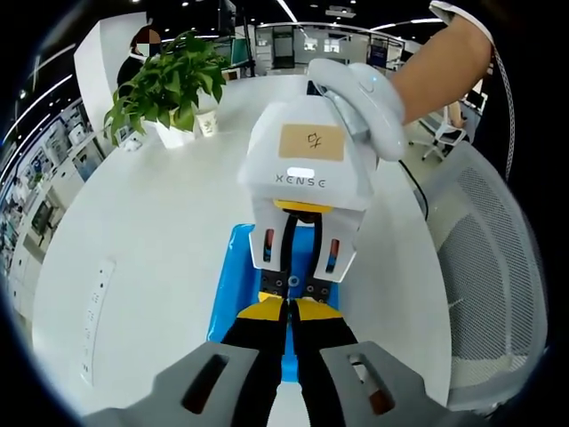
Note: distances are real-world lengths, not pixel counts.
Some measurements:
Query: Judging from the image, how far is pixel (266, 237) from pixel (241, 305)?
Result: Estimated: 116 mm.
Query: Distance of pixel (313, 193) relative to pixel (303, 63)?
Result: Just about 6165 mm.
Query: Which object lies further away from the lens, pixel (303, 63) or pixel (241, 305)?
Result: I think pixel (303, 63).
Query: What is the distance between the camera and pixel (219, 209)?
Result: It's about 312 mm away.
